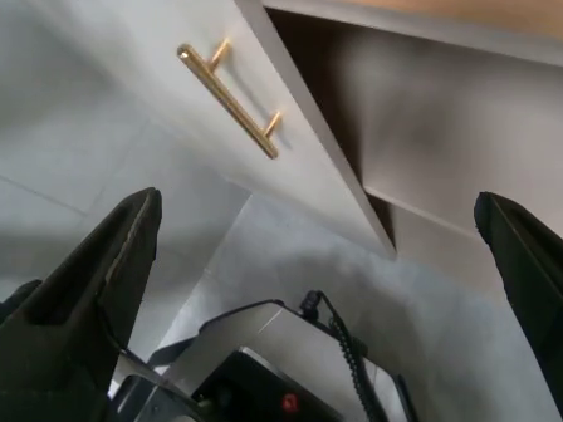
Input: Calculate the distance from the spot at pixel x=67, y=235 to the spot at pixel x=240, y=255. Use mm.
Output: I get 412 mm.
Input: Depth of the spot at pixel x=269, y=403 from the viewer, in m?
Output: Maybe 0.660 m.
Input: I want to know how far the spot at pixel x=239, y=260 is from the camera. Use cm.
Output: Estimated at 101.9 cm.
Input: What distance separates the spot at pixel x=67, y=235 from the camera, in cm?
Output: 72.1 cm from the camera.
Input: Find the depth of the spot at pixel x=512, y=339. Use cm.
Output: It's about 71.0 cm away.
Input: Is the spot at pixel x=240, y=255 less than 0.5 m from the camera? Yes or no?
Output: no
